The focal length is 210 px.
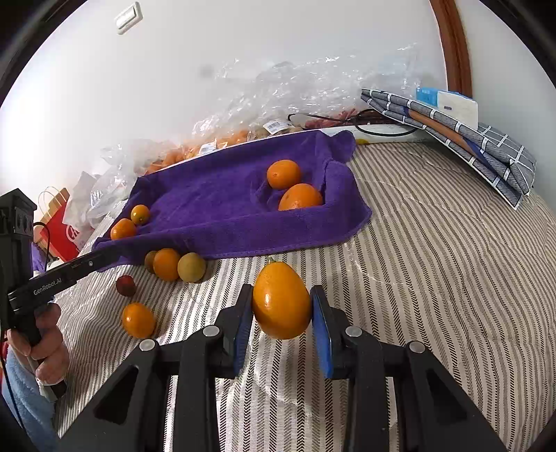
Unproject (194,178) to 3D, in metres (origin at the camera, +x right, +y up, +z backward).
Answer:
(-0.159, 0.105, -0.357)

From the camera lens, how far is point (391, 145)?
11.69 inches

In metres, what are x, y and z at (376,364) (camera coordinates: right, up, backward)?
(0.032, -0.043, -0.057)

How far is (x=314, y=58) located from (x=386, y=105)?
22.9 cm

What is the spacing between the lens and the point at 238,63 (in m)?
0.366

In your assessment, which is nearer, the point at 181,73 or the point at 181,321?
the point at 181,321

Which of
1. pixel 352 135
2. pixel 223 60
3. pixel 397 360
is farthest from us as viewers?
pixel 223 60

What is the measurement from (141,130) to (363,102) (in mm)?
579

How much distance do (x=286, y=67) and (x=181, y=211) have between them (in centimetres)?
38.7

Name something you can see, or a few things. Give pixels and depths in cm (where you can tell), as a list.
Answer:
- lone orange (137, 320): 13.8 cm
- folded checked cloth (486, 146)
- striped bed (434, 271): 13.2 cm
- oval orange fruit (280, 304): 9.8 cm

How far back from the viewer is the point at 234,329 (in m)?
0.078

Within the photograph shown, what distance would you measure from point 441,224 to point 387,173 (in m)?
0.108

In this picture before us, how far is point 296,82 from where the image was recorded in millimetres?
360

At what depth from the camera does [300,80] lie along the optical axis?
0.357 m

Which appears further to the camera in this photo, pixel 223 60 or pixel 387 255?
pixel 223 60

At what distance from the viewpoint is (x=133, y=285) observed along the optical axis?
0.191 meters

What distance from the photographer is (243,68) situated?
37.6 cm

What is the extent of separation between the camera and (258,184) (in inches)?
10.65
